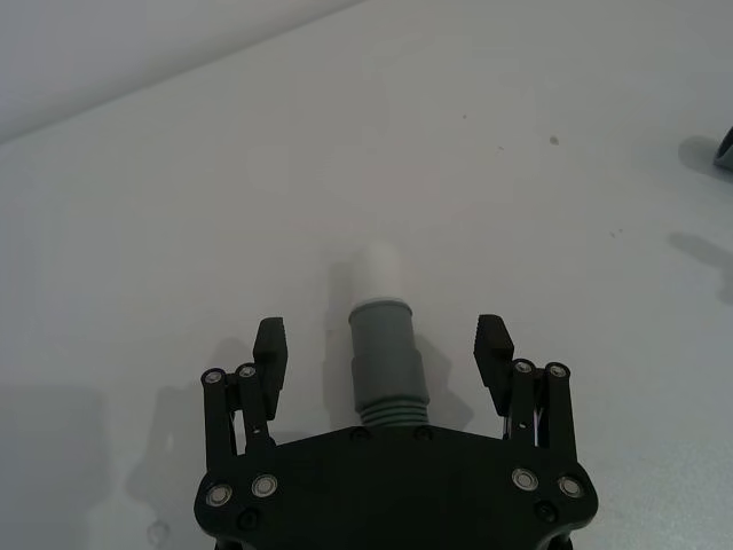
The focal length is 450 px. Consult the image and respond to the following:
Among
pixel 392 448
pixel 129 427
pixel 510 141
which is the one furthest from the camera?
pixel 510 141

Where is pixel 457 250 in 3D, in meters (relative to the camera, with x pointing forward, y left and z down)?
(0.210, -0.043, -0.012)

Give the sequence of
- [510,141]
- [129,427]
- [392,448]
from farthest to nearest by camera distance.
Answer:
[510,141], [129,427], [392,448]

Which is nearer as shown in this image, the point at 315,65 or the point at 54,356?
the point at 54,356

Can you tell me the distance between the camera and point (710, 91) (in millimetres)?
288

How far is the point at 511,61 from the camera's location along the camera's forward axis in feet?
0.93

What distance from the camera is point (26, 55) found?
24.2 cm

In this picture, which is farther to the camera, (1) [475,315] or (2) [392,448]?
(1) [475,315]

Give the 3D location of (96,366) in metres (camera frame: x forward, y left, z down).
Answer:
(0.187, 0.113, 0.037)

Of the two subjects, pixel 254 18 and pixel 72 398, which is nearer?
pixel 72 398

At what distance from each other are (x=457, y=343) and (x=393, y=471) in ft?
0.30

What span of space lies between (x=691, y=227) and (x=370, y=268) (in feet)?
0.56

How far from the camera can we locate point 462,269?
20.5cm

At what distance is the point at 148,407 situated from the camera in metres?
0.18

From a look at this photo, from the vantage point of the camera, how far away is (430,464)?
0.11 meters

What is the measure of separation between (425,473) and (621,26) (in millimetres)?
347

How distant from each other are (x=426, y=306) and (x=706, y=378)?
0.12 metres

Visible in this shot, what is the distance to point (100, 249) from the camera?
216mm

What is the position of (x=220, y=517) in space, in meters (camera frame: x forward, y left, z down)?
(0.095, 0.031, 0.051)

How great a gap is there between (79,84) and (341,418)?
0.830ft

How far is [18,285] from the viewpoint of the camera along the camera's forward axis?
0.20 metres

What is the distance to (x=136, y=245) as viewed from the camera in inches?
8.49

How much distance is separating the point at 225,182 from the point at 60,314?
9.7cm
